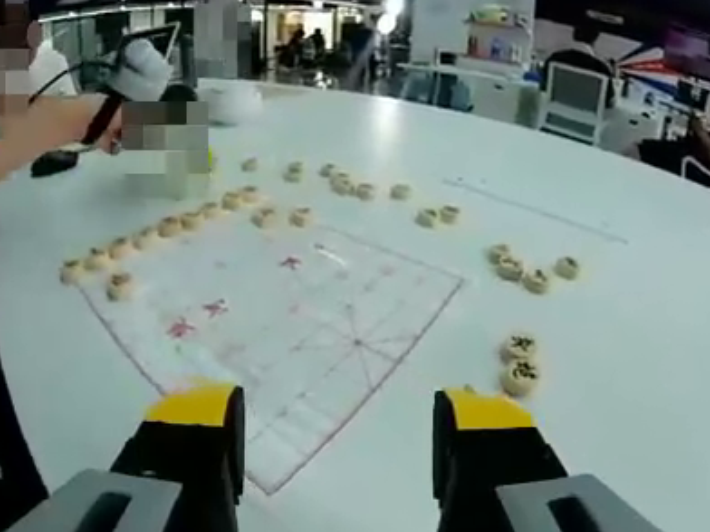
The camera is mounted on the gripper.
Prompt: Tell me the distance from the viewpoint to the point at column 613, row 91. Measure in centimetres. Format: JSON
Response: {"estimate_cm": 199.0}

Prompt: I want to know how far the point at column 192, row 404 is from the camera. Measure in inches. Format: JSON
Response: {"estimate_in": 3.7}

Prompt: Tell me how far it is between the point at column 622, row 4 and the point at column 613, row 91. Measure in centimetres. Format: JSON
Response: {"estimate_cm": 333.1}

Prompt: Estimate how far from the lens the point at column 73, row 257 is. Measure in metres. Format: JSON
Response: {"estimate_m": 0.317}

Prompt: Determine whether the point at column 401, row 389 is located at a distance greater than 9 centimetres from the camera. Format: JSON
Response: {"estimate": true}

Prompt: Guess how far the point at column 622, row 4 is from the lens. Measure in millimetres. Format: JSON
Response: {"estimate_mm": 3357}

